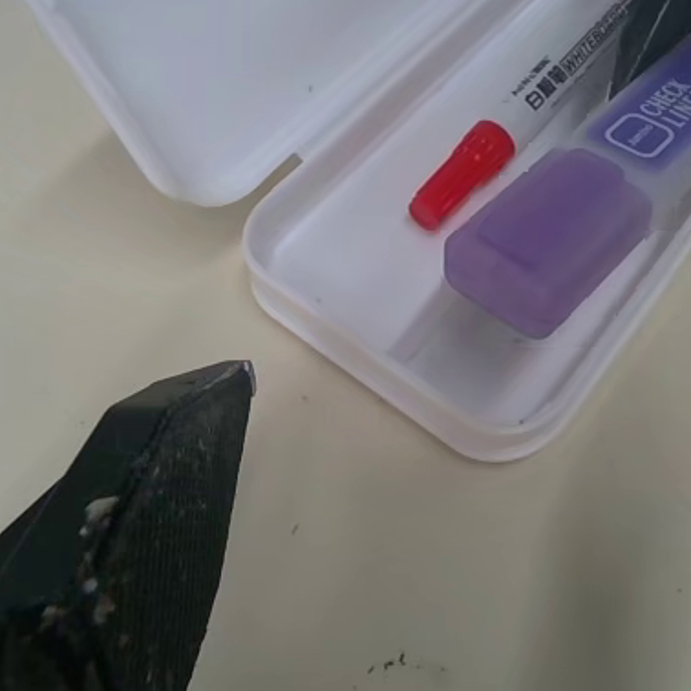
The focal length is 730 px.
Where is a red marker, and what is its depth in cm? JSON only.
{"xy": [463, 174], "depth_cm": 18.7}
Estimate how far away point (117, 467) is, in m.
0.068
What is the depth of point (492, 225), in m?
0.147
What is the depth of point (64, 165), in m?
0.200
